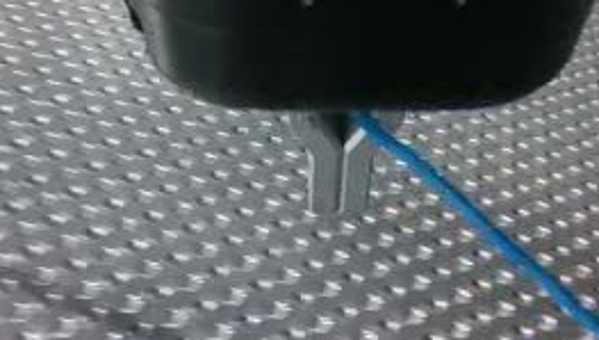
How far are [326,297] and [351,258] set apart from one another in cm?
2.8

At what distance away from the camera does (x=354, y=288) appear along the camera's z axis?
0.32 m

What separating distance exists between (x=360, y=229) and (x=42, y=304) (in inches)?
6.07

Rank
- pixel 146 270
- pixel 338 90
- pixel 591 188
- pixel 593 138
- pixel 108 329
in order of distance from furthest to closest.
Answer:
pixel 593 138 → pixel 591 188 → pixel 146 270 → pixel 108 329 → pixel 338 90

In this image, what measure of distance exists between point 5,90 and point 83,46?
6.0 centimetres

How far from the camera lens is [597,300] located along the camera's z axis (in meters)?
0.34

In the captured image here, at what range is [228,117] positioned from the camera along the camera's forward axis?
1.305ft

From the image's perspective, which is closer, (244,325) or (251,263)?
(244,325)

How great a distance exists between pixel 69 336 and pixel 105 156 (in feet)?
0.35

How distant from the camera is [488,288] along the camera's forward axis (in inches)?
13.35

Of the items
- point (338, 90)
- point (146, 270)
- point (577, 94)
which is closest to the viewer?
point (338, 90)

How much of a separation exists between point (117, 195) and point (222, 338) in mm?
95

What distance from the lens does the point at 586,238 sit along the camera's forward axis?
0.37 m

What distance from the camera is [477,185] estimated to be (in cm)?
39.0

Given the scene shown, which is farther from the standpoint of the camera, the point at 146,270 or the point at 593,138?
the point at 593,138

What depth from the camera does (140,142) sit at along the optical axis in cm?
37.1

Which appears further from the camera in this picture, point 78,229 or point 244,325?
point 78,229

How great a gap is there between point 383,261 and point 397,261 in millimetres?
10

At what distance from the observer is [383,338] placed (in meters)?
0.31

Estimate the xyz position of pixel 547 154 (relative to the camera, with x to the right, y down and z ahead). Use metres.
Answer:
(0.151, -0.010, 0.426)

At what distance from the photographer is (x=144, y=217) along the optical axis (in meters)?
0.34

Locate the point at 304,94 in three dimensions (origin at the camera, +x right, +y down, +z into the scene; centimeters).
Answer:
(0.1, -1.0, 9.0)

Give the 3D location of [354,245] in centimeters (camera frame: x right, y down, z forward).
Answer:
(2.7, 3.7, 34.5)
